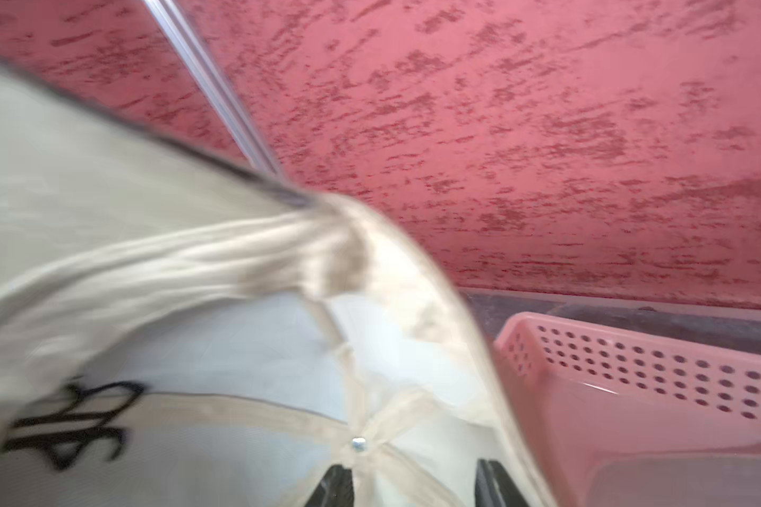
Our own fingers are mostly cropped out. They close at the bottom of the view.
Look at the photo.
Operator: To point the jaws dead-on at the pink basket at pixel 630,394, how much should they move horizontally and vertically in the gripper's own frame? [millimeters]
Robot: Right 213mm, then down 161mm.
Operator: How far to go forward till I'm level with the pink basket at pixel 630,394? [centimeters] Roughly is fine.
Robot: About 20cm.
